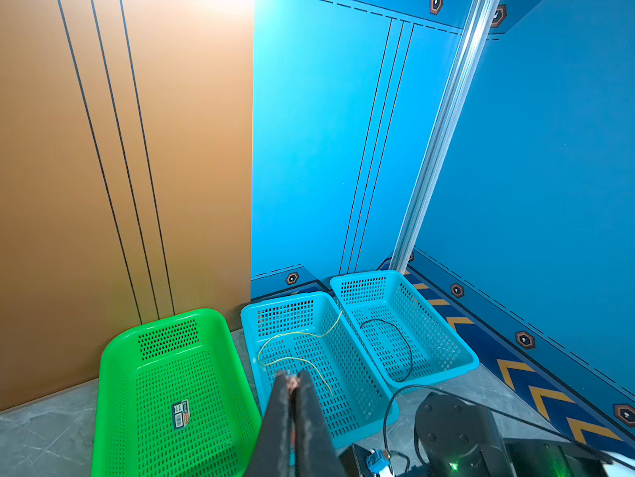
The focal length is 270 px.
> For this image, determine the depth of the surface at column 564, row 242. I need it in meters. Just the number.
0.658
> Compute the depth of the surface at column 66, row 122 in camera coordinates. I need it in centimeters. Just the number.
37.8
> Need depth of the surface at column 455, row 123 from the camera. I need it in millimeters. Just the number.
818
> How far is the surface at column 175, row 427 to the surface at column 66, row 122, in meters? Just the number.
0.565
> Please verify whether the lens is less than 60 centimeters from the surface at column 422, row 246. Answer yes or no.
no
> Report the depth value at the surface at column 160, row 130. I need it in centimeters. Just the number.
45.4
